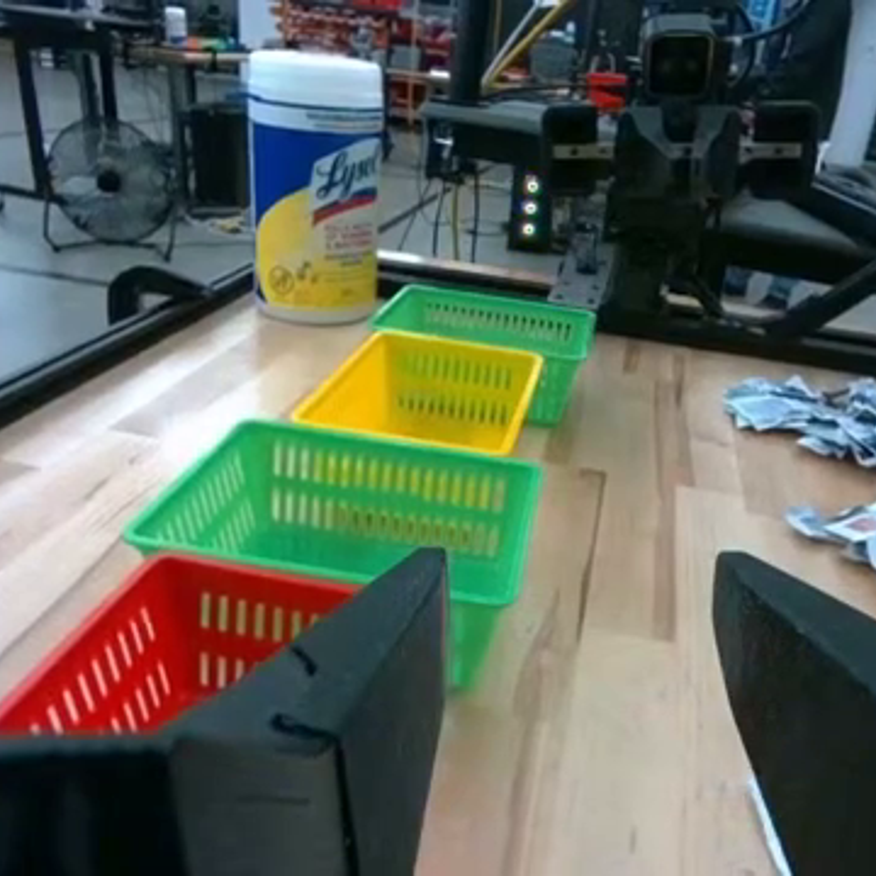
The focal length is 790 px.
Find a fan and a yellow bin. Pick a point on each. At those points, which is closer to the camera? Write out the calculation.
Fan: pixel (110, 173), depth ≈ 317.4 cm
Yellow bin: pixel (429, 390), depth ≈ 48.3 cm
Compare the depths: 48.3 < 317.4
Answer: yellow bin
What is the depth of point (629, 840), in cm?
24.3
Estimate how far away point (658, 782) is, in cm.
26.1
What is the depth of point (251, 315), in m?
0.580
